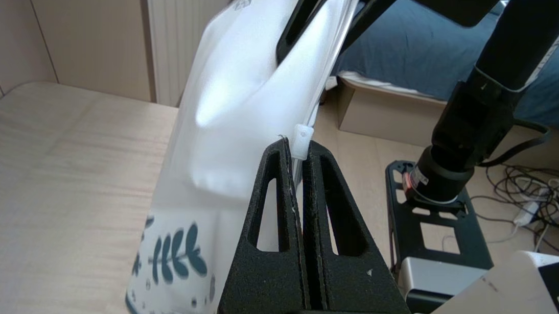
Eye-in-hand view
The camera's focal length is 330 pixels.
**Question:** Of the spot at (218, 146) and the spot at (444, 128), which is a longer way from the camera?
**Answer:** spot at (444, 128)

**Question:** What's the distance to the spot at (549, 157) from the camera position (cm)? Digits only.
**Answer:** 159.0

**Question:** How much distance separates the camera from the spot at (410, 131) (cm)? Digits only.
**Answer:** 156.4

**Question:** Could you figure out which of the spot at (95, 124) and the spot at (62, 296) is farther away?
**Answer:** spot at (95, 124)

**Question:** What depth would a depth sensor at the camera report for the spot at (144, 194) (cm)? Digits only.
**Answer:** 32.3

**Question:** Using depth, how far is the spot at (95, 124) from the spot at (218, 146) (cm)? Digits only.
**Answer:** 27.6

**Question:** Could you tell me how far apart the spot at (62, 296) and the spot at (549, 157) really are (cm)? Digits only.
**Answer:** 196.3

